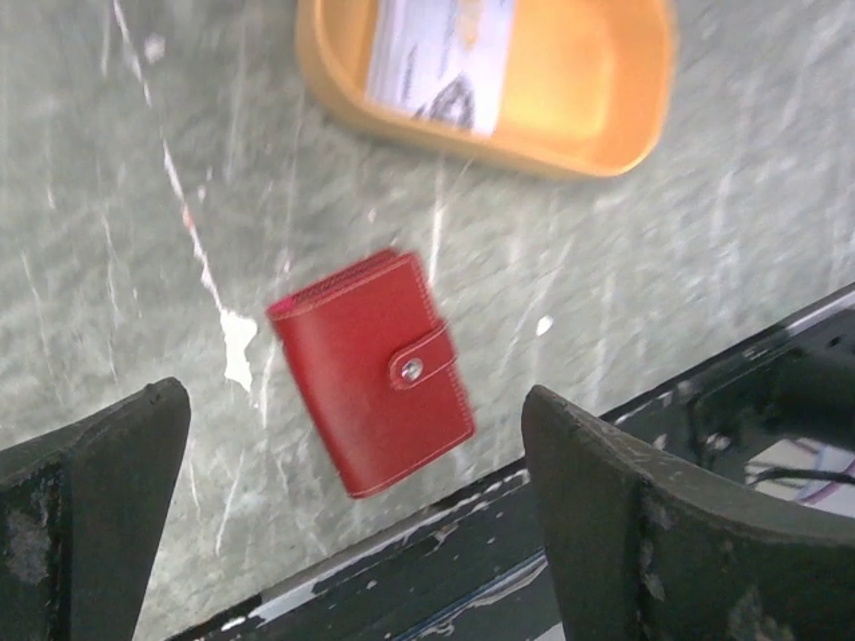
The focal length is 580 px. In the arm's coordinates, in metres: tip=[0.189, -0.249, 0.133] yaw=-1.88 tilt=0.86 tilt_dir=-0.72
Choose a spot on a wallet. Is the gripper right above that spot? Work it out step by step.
Wallet: pixel (357, 326)
Where the gripper would land: (244, 329)
Offset right in the picture ≈ 0.047 m
Offset up in the picture ≈ 0.002 m
Picture right, in the arm's axes = (cos(yaw), sin(yaw)) = (cos(-1.88), sin(-1.88)) = (-0.304, -0.953)
Picture up, in the arm's axes = (-sin(yaw), cos(yaw)) = (0.953, -0.304)
Move = offset right × picture right + offset up × picture up = 0.047 × (-0.304, -0.953) + 0.002 × (0.953, -0.304) = (-0.012, -0.045) m
Goal = tip + move = (0.189, -0.249) + (-0.012, -0.045) = (0.177, -0.294) m
Length of the move = √((-0.012)² + (-0.045)²) = 0.047 m
Lined up (within 0.02 m)? 0.047 ≥ 0.02, so no
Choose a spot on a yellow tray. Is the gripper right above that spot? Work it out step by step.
Yellow tray: pixel (589, 67)
Where the gripper would land: (244, 329)
Offset right in the picture ≈ 0.191 m
Offset up in the picture ≈ 0.142 m
Picture right, in the arm's axes = (cos(yaw), sin(yaw)) = (cos(-1.88), sin(-1.88)) = (-0.304, -0.953)
Picture up, in the arm's axes = (-sin(yaw), cos(yaw)) = (0.953, -0.304)
Move = offset right × picture right + offset up × picture up = 0.191 × (-0.304, -0.953) + 0.142 × (0.953, -0.304) = (0.077, -0.225) m
Goal = tip + move = (0.189, -0.249) + (0.077, -0.225) = (0.266, -0.474) m
Length of the move = √(0.077² + (-0.225)²) = 0.238 m
Lined up (within 0.02 m)? 0.238 ≥ 0.02, so no
